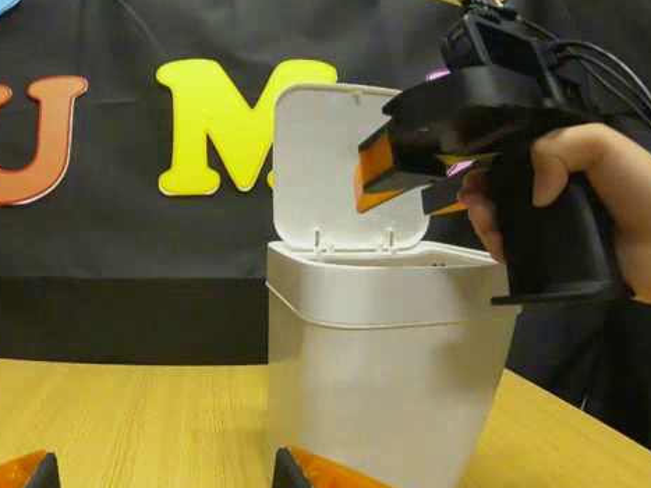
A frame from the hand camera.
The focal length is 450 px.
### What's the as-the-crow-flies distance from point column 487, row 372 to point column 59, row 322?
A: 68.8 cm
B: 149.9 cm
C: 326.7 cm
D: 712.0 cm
A

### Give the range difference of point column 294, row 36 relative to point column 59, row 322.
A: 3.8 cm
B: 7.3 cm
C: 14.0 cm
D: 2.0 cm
C

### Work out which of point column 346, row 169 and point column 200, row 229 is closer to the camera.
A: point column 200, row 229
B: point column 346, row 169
B

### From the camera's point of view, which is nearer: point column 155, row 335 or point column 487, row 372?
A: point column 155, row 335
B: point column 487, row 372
B

